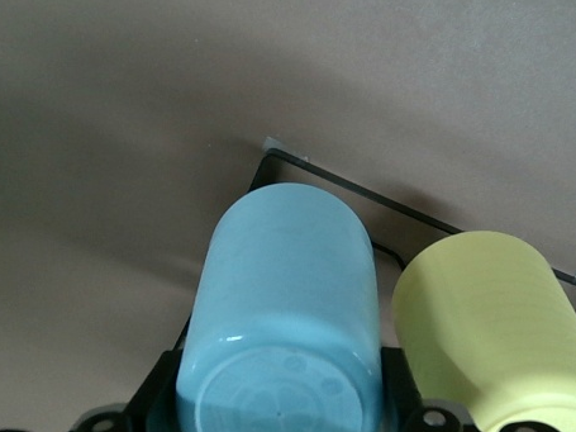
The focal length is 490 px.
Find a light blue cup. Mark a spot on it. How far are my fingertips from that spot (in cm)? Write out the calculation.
Where the fingertips would meet: at (284, 371), depth ≈ 16.4 cm
Light blue cup: at (282, 336), depth ≈ 12.5 cm
Ahead = object depth − fingertip depth = 12.5 − 16.4 = -3.9 cm
Right of the fingertips ≈ 0.2 cm
Down from the fingertips ≈ -2.4 cm
Total distance = √(ahead² + right² + down²) = √((-3.9)² + 0.2² + (-2.4)²) = 4.6 cm
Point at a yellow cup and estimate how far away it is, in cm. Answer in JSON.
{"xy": [500, 341], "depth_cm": 16.6}
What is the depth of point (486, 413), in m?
0.152
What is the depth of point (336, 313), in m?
0.135
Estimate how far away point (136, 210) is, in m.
0.298
